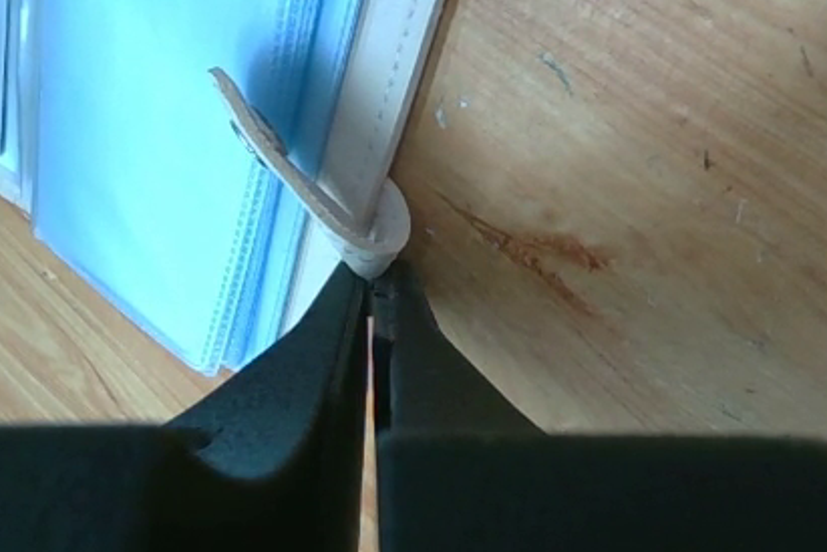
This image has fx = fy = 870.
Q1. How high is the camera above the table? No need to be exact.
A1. 11 cm

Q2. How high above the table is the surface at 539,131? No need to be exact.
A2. 0 cm

